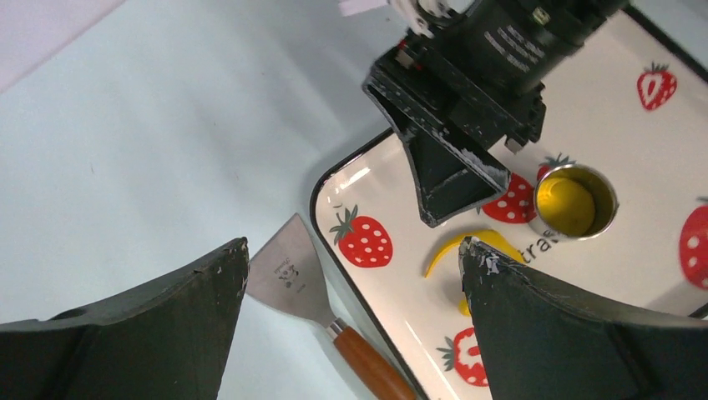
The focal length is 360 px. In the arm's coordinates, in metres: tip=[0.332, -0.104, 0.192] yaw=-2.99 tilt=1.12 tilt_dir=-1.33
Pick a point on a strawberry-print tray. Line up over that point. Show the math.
Strawberry-print tray: pixel (625, 124)
Spot straight below the gripper: (391, 268)
Error right in the image ≈ 0.211 m
Error up in the image ≈ 0.123 m
Image right, in the arm's axes = (cos(yaw), sin(yaw)) = (cos(-2.99), sin(-2.99)) = (-0.989, -0.151)
Image up, in the arm's axes = (-sin(yaw), cos(yaw)) = (0.151, -0.989)
Move = error right × image right + error up × image up = 0.211 × (-0.989, -0.151) + 0.123 × (0.151, -0.989) = (-0.190, -0.154) m
Target = tip + move = (0.332, -0.104) + (-0.190, -0.154) = (0.142, -0.258) m
Distance to move = √((-0.190)² + (-0.154)²) = 0.245 m
Lined up already (within 0.02 m)? 0.245 ≥ 0.02, so no
